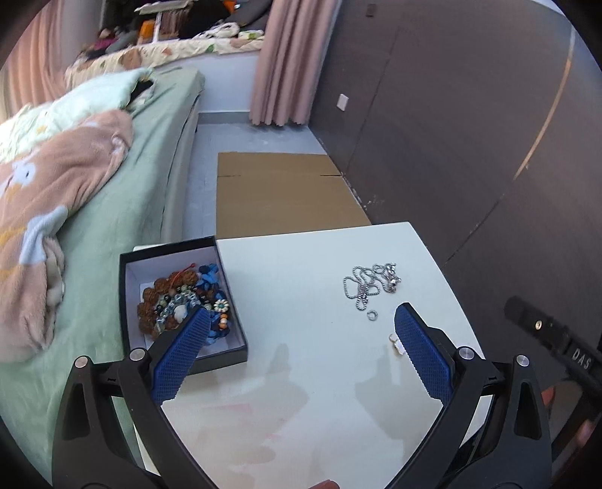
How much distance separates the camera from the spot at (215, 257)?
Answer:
0.229 metres
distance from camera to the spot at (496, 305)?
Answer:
0.476 metres
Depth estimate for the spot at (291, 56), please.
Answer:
1.099 metres
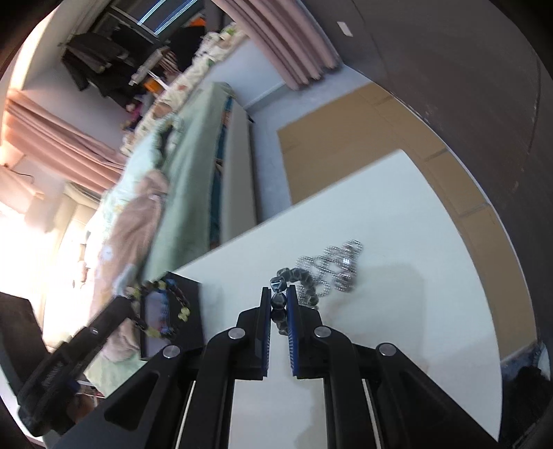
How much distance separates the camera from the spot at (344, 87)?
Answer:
1.073 metres
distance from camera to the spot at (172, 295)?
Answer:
0.246 metres
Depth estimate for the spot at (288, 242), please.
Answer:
0.241 metres
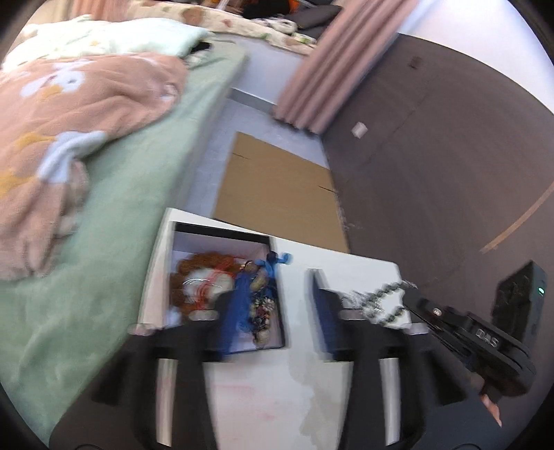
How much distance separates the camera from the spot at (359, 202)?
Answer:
1.090 metres
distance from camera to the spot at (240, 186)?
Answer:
0.977 metres
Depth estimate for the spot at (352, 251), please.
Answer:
1.038 metres
